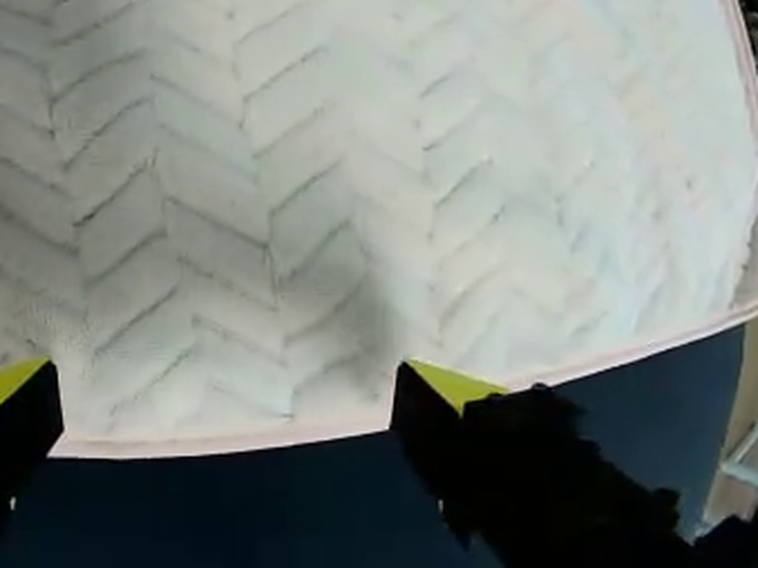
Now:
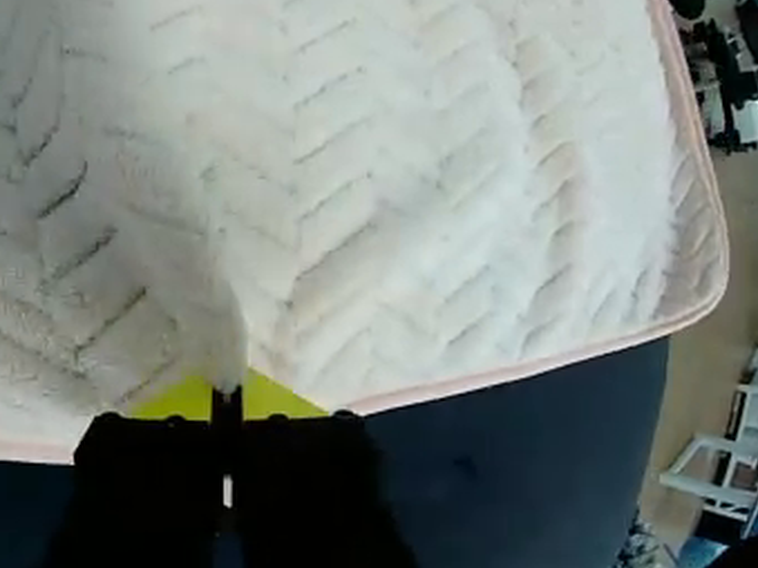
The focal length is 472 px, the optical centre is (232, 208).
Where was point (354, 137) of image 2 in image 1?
[475, 124]
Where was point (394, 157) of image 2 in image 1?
[512, 144]
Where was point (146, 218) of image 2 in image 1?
[283, 210]
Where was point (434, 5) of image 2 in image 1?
out of view
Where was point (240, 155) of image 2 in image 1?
[372, 144]
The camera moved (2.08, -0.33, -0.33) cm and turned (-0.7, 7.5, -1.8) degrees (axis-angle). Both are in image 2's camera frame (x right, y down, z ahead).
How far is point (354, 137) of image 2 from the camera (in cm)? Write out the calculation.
Match in image 1: (475, 124)
Lens distortion: too large to triangulate
Depth ≈ 14.5 cm
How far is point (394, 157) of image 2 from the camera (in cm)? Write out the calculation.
Match in image 1: (512, 144)
Lens distortion: too large to triangulate
Depth ≈ 14.8 cm
